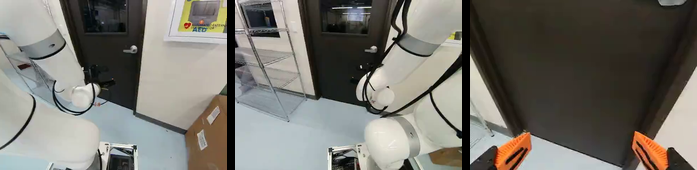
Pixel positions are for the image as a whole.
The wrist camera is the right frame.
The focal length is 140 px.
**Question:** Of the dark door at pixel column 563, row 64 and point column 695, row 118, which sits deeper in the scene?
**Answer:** dark door at pixel column 563, row 64

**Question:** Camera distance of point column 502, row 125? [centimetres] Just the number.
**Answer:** 108.8

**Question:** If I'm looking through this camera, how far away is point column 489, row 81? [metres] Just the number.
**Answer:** 0.803

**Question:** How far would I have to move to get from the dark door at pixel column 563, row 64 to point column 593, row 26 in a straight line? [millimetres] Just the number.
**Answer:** 214

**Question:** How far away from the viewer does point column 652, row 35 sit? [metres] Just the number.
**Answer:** 0.490

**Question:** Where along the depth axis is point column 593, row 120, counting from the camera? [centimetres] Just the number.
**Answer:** 78.6

